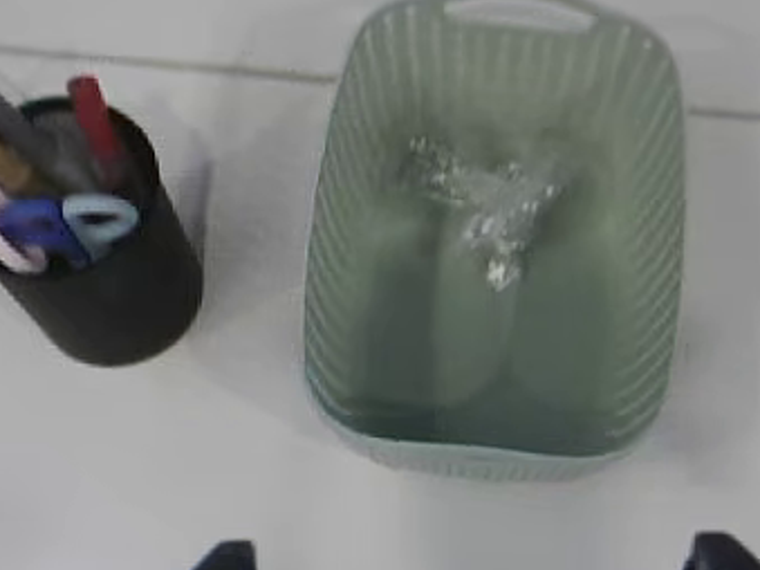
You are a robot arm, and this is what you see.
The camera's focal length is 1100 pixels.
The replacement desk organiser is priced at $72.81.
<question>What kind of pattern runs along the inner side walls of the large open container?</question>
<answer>Ridges</answer>
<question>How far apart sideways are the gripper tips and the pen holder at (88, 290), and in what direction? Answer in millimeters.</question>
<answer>144 millimeters left</answer>
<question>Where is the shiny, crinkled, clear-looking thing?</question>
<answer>It is inside the green basket.</answer>
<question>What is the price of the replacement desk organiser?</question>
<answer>The replacement desk organiser costs $72.81.</answer>
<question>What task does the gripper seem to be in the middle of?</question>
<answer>Possibly handling something in the basket</answer>
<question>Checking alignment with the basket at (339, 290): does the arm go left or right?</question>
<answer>Left</answer>
